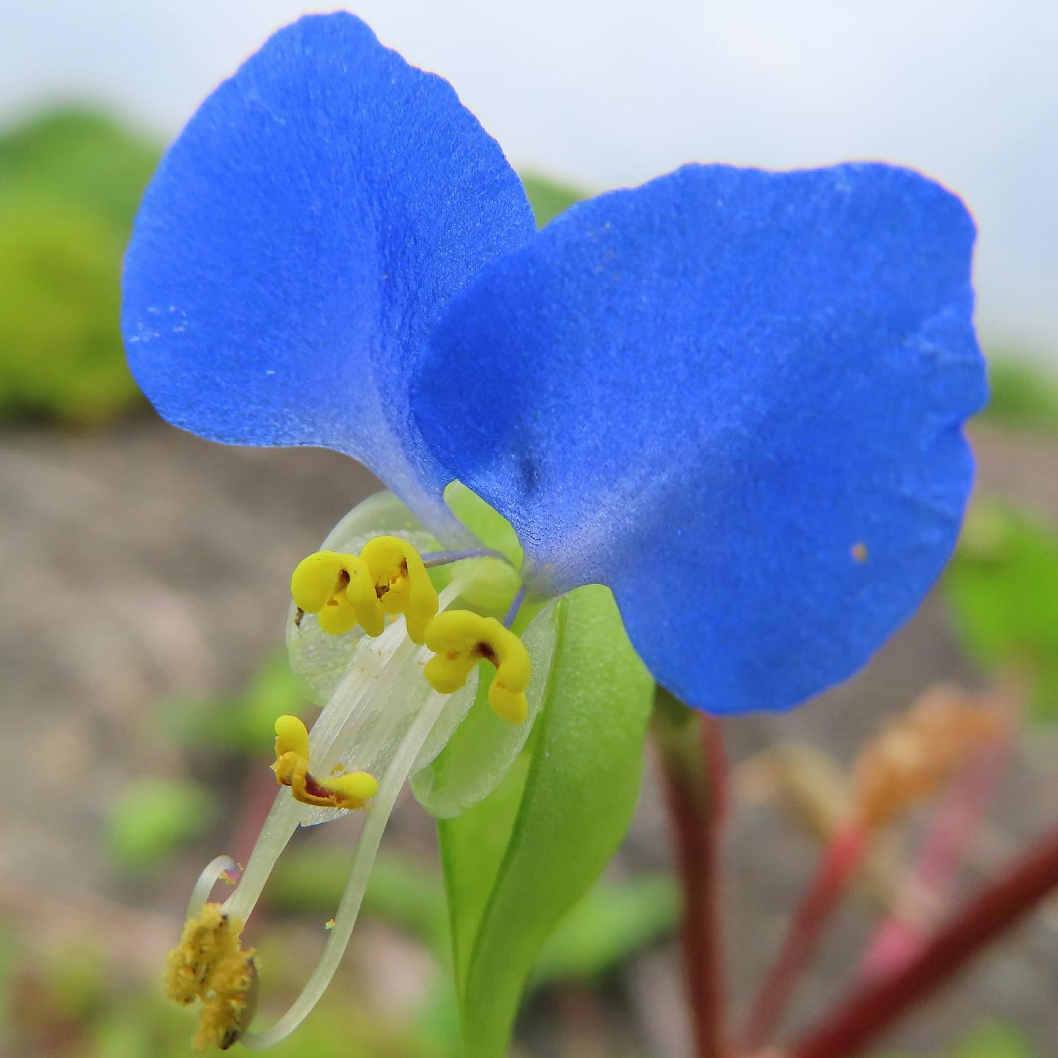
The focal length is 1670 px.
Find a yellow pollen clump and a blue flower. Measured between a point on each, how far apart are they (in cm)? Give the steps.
Yellow pollen clump: at (214, 977), depth ≈ 3.6 cm
Blue flower: at (580, 357), depth ≈ 3.4 cm
Gap in the image plane ≈ 1.5 cm
Depth gap = 3.6 - 3.4 = 0.2 cm
Straight-line distance = √(gap in the image plane² + depth gap²) = √(1.5² + 0.2²) = 1.5 cm
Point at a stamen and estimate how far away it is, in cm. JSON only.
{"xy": [355, 877], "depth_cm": 3.7}
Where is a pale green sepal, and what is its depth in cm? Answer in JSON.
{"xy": [486, 735], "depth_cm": 3.7}
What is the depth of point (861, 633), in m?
0.033
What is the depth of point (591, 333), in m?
0.034
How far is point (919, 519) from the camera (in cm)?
3.2
